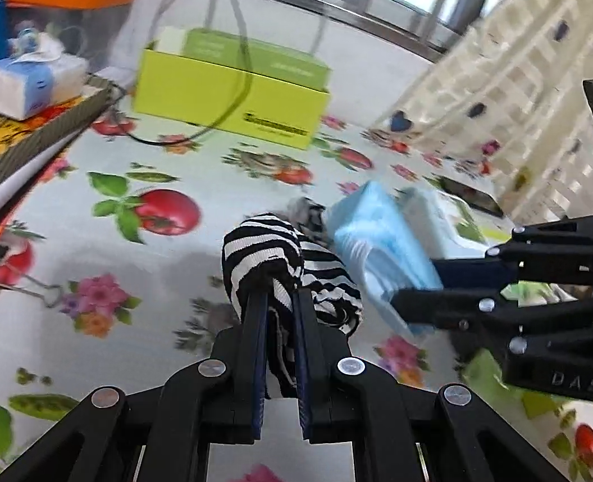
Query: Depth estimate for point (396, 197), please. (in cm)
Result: roughly 46.9 centimetres
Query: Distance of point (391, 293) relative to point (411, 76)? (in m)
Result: roughly 0.546 metres
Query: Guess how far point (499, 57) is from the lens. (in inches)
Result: roughly 19.9 inches
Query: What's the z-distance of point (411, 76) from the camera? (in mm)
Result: roughly 578 millimetres
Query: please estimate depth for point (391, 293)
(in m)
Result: roughly 0.183 metres
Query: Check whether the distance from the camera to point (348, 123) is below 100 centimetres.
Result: yes
